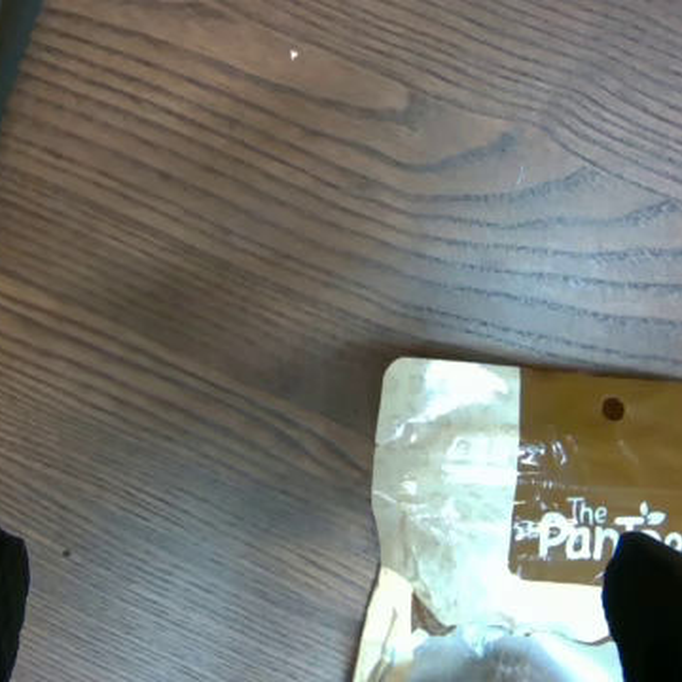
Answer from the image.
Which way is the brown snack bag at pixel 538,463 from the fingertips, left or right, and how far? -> right 72 mm
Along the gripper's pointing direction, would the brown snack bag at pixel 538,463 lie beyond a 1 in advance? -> yep
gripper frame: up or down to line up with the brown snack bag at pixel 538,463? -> down
